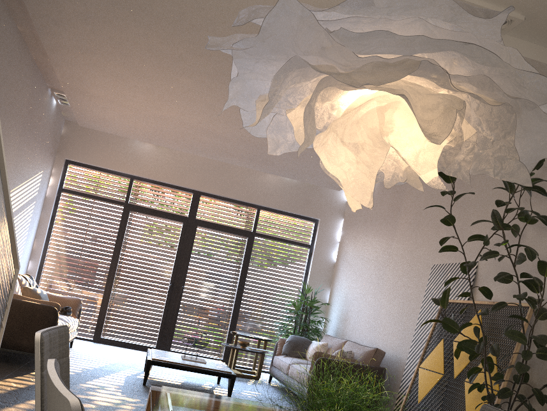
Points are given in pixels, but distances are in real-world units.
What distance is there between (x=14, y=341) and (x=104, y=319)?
139 inches

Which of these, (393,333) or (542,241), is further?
(393,333)

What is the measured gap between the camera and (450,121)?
4.65 feet

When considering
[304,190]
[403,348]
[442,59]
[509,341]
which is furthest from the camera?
[304,190]

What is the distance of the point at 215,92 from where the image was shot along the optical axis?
6.60 meters

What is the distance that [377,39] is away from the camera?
52.0 inches

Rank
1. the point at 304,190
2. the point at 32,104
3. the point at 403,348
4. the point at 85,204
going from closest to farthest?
the point at 403,348 < the point at 32,104 < the point at 85,204 < the point at 304,190

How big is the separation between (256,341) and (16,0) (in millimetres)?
6574

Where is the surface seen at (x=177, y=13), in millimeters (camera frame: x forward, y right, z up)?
(4963, -824, 1631)

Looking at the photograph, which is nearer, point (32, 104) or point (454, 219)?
point (454, 219)

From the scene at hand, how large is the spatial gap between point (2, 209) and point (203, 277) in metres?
6.42

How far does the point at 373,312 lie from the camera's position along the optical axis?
8082 millimetres

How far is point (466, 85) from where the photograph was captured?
1594 mm

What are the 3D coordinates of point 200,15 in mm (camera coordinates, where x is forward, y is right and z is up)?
(4909, -616, 1597)

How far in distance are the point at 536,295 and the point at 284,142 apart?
12.0 feet

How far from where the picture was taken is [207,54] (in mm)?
5648

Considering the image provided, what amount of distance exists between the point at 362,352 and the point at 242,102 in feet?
18.7

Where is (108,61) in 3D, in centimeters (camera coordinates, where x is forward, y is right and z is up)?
(635, -182, 157)

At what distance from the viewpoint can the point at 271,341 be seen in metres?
9.26

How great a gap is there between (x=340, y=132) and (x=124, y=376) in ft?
19.3

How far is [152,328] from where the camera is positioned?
964 centimetres

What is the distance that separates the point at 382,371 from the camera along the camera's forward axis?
676 centimetres

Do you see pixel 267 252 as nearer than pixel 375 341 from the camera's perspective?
No
